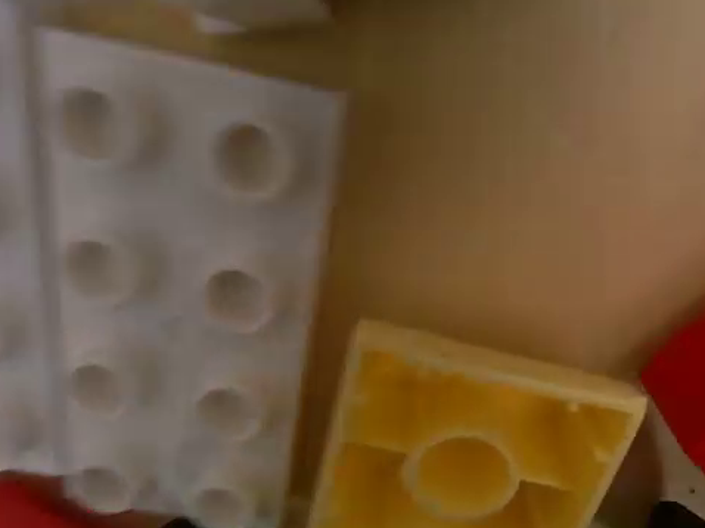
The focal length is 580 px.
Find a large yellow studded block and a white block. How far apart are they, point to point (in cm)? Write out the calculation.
Large yellow studded block: pixel (471, 460), depth ≈ 7.6 cm
White block: pixel (192, 168), depth ≈ 6.4 cm
Gap across the image ≈ 4.8 cm
Depth gap = 7.6 - 6.4 = 1.2 cm
Straight-line distance = √(gap across the image² + depth gap²) = √(4.8² + 1.2²) = 4.9 cm
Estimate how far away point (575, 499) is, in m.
0.08
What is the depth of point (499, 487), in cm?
7.4
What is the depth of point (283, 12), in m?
0.06
